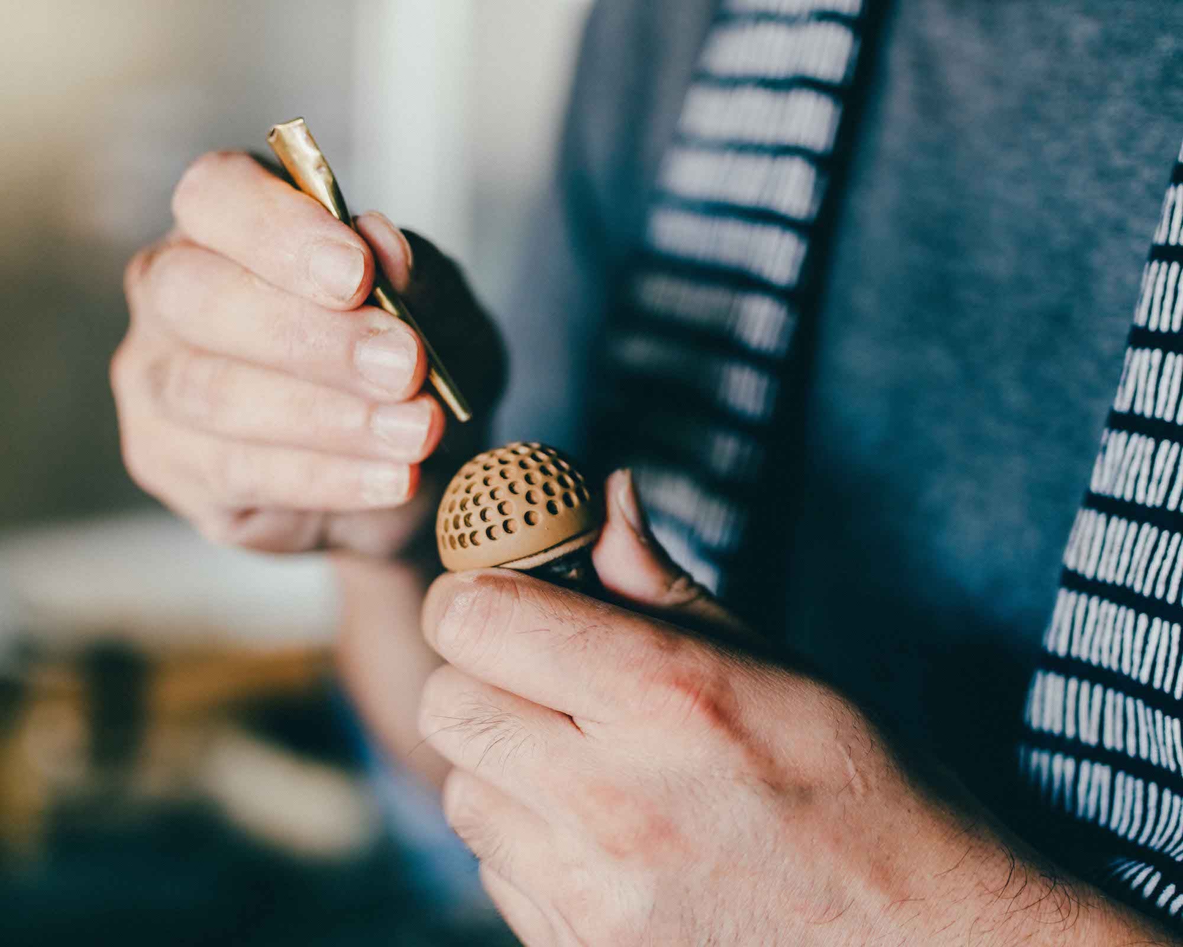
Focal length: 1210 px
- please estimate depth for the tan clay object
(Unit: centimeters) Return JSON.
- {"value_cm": 24.0}
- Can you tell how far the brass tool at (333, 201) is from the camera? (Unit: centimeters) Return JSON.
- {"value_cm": 24.7}
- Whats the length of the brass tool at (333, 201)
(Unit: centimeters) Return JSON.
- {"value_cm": 7.0}
